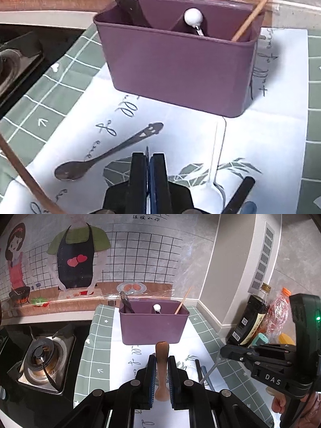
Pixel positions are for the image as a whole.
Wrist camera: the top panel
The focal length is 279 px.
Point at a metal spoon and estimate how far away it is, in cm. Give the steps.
Pixel: (103, 152)
Endpoints: (56, 178), (161, 129)
Size in the image = sqrt((161 - 56)^2 + (178 - 129)^2) = 116 px
Real size ≈ 13.7 cm
Depth = focal length * real size / size in the image = 279 * 13.7 / 116 = 33.0 cm
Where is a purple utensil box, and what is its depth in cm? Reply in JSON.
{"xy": [178, 64], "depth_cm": 30.3}
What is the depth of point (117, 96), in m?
0.379
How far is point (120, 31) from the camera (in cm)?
30.9
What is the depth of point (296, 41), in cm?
39.2
